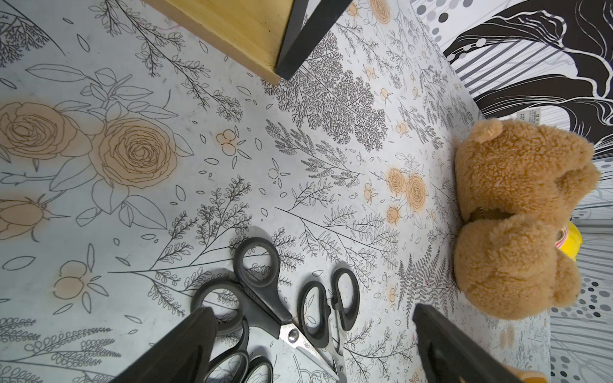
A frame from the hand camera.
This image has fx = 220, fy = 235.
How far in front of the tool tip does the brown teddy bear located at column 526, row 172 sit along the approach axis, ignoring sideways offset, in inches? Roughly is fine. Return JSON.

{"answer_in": 7}

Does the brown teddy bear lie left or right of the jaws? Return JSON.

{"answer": "right"}

